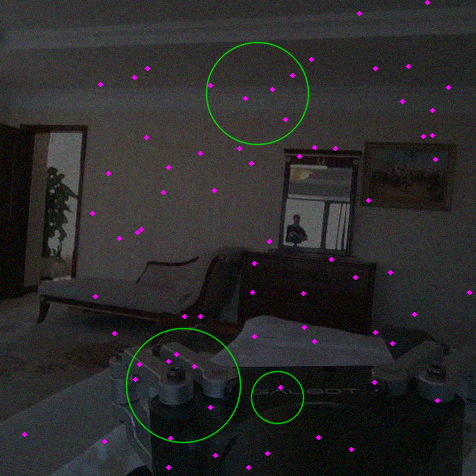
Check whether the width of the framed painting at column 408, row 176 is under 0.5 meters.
No
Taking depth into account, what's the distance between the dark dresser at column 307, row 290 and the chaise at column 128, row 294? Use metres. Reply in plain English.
Best guess: 1.62 meters.
